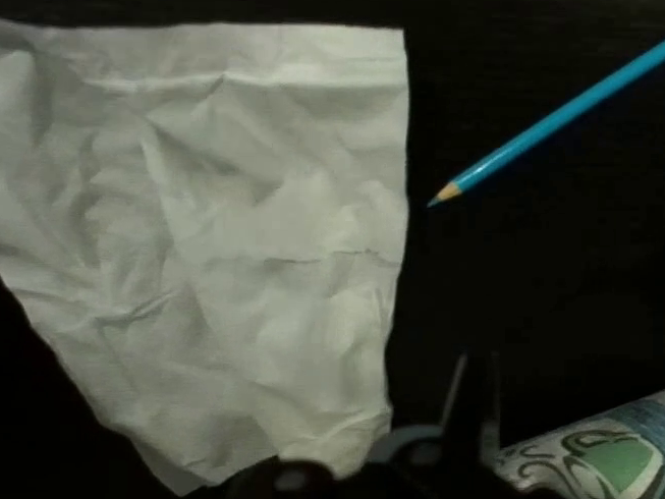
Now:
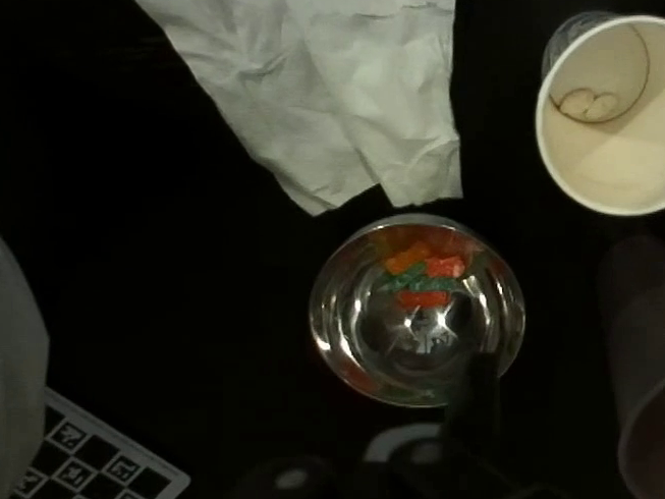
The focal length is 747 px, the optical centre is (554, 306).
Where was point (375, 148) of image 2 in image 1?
[278, 419]
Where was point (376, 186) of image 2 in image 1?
[272, 458]
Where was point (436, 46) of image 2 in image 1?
[373, 301]
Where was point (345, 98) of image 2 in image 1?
[245, 360]
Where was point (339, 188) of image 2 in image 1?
[222, 461]
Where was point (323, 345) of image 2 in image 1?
out of view
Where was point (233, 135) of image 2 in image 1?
[80, 391]
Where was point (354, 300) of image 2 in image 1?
out of view
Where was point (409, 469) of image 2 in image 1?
on the gripper
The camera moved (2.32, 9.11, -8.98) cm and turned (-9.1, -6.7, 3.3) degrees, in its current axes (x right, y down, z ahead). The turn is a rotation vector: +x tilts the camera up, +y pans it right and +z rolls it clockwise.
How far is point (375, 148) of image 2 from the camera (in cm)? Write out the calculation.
Same point in image 1: (278, 419)
Lens distortion: small
With the camera's turn undone = (278, 419) rotated by (9.1, 6.7, -3.3) degrees = (380, 310)
Parallax in y = 310 − 148 = 162 px
Pixels from centre = 310 − 306 = 4 px
Depth = (focal length × move down − pixels from centre × move ahead) / parallax = (747 × 9.11 − 4 × (-8.98)) / 162 = (6805.17 − (-35.92)) / 162 = 6841.09 / 162 = 42.2 cm
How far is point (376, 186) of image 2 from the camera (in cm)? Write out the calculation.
Same point in image 1: (272, 458)
Lens distortion: small
With the camera's turn undone = (272, 458) rotated by (9.1, 6.7, -3.3) degrees = (378, 347)
Parallax in y = 347 − 186 = 161 px
Pixels from centre = 347 − 306 = 41 px
Depth = (focal length × move down − pixels from centre × move ahead) / parallax = (747 × 9.11 − 41 × (-8.98)) / 161 = (6805.17 − (-368.18)) / 161 = 7173.35 / 161 = 44.6 cm
